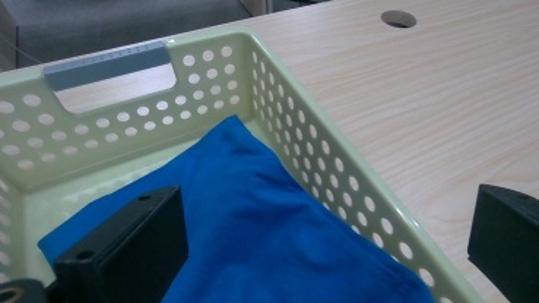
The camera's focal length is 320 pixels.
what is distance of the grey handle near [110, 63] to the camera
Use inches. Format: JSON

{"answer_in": 8.5}

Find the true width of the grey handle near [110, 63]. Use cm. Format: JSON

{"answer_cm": 1.6}

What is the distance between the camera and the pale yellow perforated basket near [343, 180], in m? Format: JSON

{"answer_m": 0.185}

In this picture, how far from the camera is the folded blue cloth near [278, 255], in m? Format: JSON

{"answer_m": 0.189}

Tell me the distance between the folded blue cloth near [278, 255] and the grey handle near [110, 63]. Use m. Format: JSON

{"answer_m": 0.172}

